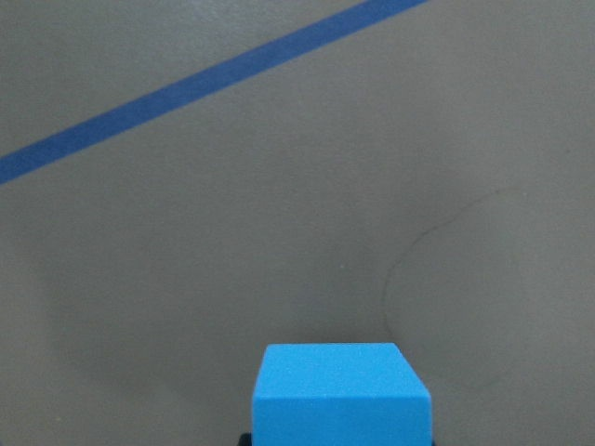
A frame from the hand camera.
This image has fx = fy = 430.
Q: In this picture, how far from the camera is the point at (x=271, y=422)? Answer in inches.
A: Roughly 5 in.
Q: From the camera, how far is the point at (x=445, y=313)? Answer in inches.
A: Roughly 7 in.
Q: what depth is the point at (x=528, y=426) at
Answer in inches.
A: Roughly 7 in.
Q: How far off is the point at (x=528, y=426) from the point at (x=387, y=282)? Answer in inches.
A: Roughly 3 in.
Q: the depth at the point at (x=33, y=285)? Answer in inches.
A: Roughly 7 in.
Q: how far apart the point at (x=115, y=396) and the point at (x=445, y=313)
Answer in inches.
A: Roughly 6 in.
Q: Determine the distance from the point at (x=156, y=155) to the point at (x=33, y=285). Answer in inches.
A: Roughly 3 in.
